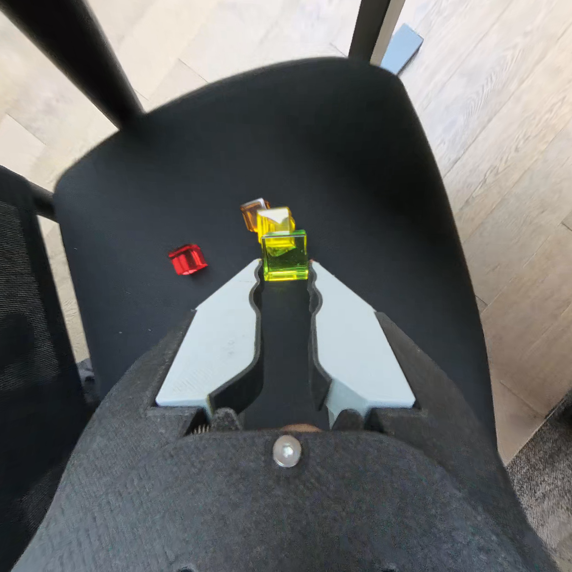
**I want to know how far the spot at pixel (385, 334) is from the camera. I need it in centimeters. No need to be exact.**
8 centimeters

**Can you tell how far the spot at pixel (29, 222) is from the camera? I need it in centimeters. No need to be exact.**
27 centimeters

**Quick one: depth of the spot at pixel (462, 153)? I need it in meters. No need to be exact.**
0.68 meters

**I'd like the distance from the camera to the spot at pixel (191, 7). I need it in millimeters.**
708 millimeters

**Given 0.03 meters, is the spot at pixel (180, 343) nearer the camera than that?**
no

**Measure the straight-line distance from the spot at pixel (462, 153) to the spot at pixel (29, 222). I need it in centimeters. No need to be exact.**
94 centimeters

